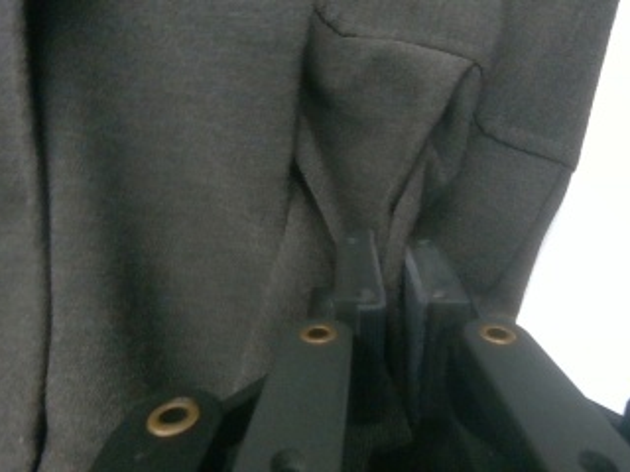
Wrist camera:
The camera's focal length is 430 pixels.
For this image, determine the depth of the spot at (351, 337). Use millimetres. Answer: 70 millimetres
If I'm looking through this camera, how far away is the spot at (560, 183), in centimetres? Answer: 13.3 centimetres
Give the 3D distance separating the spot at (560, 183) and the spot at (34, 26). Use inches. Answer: 7.4 inches
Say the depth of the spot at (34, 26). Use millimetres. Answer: 156 millimetres
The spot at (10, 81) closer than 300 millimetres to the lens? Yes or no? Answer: yes
